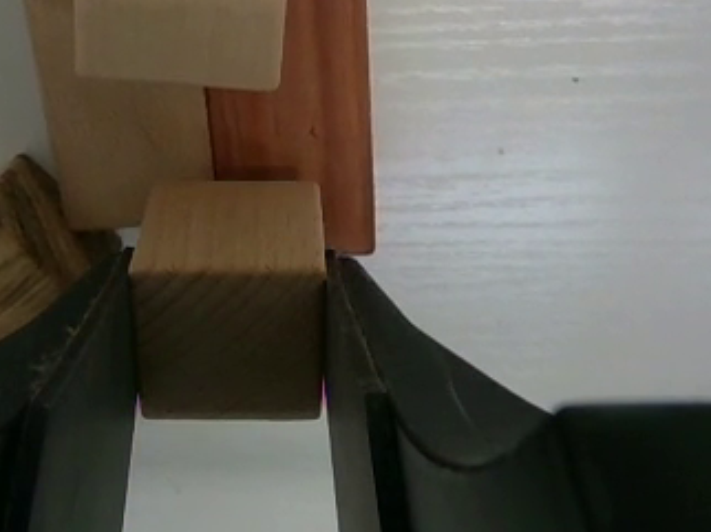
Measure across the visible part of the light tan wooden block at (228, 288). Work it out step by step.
Actual span: about 3.9 cm
Endpoints: (228, 182), (228, 418)
Apparent span = 418 - 182 = 236 px
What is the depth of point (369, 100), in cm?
16.0
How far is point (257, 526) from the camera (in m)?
0.21
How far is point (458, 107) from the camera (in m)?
0.17
